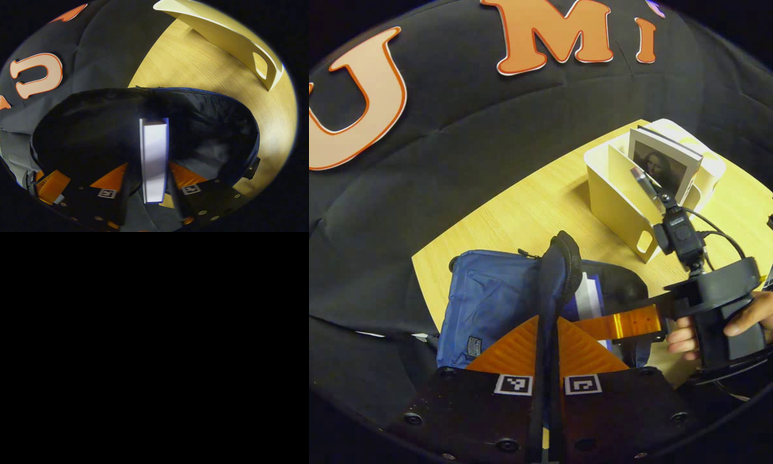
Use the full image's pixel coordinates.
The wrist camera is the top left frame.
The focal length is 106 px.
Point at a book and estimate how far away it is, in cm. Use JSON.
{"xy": [154, 157], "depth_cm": 12.1}
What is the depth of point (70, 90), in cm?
47.6
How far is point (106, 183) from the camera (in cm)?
8.5
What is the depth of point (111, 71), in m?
0.461
